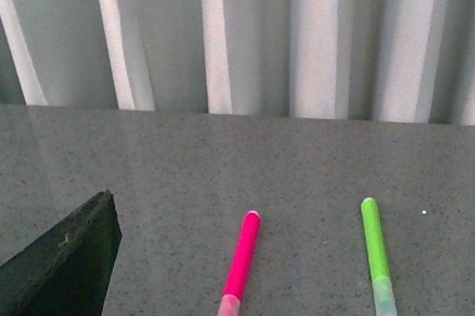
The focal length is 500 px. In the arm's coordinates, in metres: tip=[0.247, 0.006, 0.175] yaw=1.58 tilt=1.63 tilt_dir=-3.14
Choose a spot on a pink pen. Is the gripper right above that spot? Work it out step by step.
Pink pen: pixel (243, 253)
Where the gripper would land: below the image
Error right in the image ≈ -0.041 m
Error up in the image ≈ 0.242 m
Image right, in the arm's axes = (cos(yaw), sin(yaw)) = (cos(1.58), sin(1.58)) = (-0.009, 1.000)
Image up, in the arm's axes = (-sin(yaw), cos(yaw)) = (-1.000, -0.009)
Move = error right × image right + error up × image up = -0.041 × (-0.009, 1.000) + 0.242 × (-1.000, -0.009) = (-0.242, -0.043) m
Target = tip + move = (0.247, 0.006) + (-0.242, -0.043) = (0.005, -0.037) m
Length of the move = √((-0.242)² + (-0.043)²) = 0.246 m
Lined up (within 0.02 m)? 0.246 ≥ 0.02, so no
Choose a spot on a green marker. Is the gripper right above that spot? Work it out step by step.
Green marker: pixel (377, 256)
Where the gripper would land: below the image
Error right in the image ≈ 0.073 m
Error up in the image ≈ 0.239 m
Image right, in the arm's axes = (cos(yaw), sin(yaw)) = (cos(1.58), sin(1.58)) = (-0.009, 1.000)
Image up, in the arm's axes = (-sin(yaw), cos(yaw)) = (-1.000, -0.009)
Move = error right × image right + error up × image up = 0.073 × (-0.009, 1.000) + 0.239 × (-1.000, -0.009) = (-0.240, 0.071) m
Target = tip + move = (0.247, 0.006) + (-0.240, 0.071) = (0.007, 0.077) m
Length of the move = √((-0.240)² + 0.071²) = 0.250 m
Lined up (within 0.02 m)? 0.250 ≥ 0.02, so no
